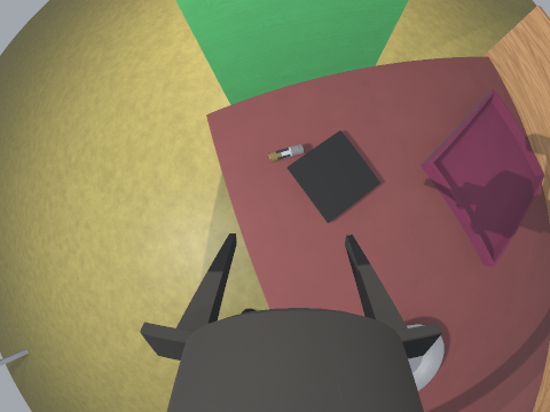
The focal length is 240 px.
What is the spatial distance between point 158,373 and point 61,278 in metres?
0.937

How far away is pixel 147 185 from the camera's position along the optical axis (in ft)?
3.718

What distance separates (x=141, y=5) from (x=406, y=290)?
7.902 ft

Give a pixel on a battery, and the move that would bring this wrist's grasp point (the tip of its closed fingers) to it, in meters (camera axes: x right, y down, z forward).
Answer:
(285,152), offset (0.005, -0.097, 0.187)

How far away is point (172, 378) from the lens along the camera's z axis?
1060 mm

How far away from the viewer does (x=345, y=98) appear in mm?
352

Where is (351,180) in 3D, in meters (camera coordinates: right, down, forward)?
(0.110, -0.037, 0.333)

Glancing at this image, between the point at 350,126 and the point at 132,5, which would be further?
the point at 132,5

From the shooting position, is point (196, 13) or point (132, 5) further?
point (132, 5)

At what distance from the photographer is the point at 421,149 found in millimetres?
337

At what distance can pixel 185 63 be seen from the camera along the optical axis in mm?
1169

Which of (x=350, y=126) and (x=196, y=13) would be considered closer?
(x=350, y=126)

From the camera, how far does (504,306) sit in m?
0.301

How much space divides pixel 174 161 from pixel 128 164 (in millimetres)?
306

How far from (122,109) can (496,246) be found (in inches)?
68.71

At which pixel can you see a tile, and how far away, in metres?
[334,175], 0.335 metres

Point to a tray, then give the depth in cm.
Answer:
[487,176], 32.0 cm

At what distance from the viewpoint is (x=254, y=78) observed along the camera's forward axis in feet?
2.704

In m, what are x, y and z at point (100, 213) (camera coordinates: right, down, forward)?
(-1.025, 0.043, 1.150)

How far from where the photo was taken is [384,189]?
1.109 feet
